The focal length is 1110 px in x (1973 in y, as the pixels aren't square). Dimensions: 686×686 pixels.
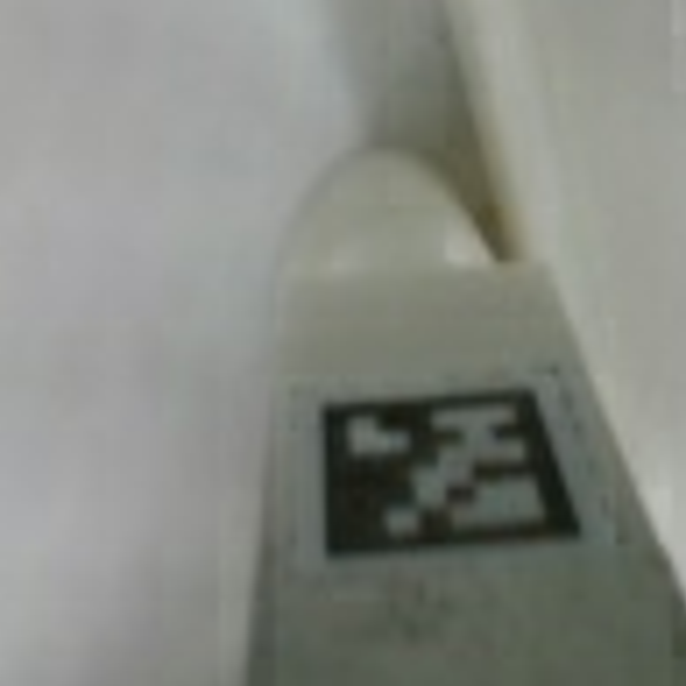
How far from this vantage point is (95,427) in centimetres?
15.9

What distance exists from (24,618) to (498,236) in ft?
0.241

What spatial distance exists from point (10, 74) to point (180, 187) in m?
0.023

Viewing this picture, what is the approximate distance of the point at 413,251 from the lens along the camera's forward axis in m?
0.147

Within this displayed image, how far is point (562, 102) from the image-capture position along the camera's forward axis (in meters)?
0.132

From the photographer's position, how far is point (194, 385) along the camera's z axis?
0.159 metres

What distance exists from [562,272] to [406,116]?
3.0 cm

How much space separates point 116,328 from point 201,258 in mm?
13

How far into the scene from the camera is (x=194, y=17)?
15.2 centimetres

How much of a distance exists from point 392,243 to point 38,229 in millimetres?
48

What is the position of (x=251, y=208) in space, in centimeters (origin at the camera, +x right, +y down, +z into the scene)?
(-1.3, -1.1, 15.6)

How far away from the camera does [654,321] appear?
0.451 ft

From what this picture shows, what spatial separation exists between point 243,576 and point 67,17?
5.1 cm

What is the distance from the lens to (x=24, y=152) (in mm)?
152

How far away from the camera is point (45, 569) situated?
16.1 cm

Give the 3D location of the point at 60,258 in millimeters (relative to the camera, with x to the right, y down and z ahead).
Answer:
(-39, -7, 155)

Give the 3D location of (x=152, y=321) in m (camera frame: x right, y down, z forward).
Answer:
(-0.027, -0.002, 0.157)

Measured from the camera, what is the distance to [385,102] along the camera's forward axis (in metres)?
0.156
